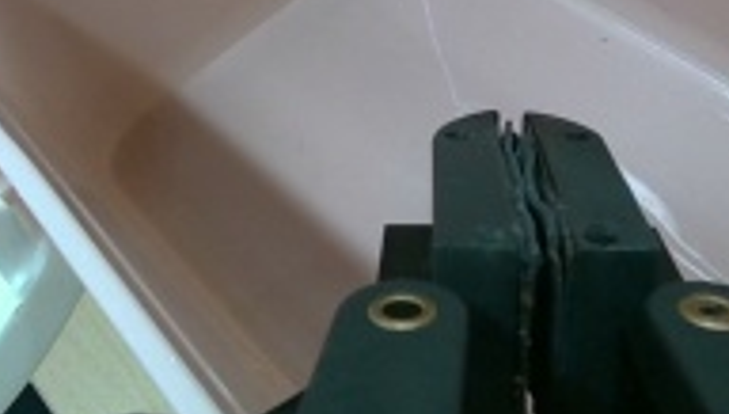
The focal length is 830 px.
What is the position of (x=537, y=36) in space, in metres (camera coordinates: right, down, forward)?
(0.054, -0.053, 0.250)

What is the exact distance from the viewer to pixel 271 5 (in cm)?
27.3

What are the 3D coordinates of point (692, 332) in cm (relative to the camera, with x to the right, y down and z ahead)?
(2.7, 1.0, 6.6)

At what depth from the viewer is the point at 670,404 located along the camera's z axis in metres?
0.064

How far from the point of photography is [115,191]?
25.3 centimetres

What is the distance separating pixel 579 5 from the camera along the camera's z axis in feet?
0.830

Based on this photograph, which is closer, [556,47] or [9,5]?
[9,5]

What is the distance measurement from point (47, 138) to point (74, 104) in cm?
1.3

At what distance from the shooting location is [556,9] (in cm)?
25.4

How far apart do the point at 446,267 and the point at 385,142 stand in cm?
16.4

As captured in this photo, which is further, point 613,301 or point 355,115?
point 355,115

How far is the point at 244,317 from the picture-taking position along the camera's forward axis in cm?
22.4

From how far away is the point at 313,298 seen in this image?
0.222 m

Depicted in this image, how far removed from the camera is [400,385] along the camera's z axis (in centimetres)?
6.3

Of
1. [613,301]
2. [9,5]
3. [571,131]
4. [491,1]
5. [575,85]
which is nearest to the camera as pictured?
[613,301]

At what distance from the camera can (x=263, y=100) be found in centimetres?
25.9

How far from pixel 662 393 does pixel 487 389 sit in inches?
0.80

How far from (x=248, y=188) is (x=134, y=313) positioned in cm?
17.2

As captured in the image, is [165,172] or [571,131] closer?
[571,131]

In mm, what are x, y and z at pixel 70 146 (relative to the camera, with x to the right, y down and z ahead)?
(-85, -18, 248)

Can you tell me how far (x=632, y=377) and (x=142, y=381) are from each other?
0.171 meters

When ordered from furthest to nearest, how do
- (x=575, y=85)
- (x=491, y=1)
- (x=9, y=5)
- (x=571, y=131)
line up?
(x=491, y=1) → (x=575, y=85) → (x=9, y=5) → (x=571, y=131)
